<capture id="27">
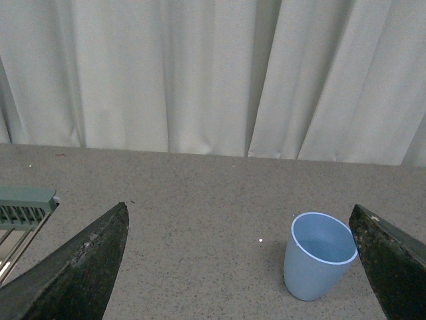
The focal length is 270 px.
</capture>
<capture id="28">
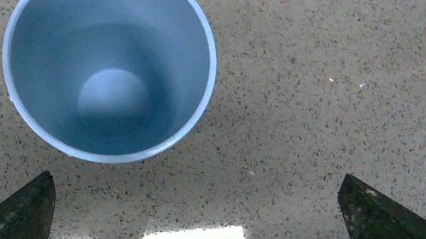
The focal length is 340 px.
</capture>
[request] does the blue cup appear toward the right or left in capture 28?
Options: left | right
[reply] left
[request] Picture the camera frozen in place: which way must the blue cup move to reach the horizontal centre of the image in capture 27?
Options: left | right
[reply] left
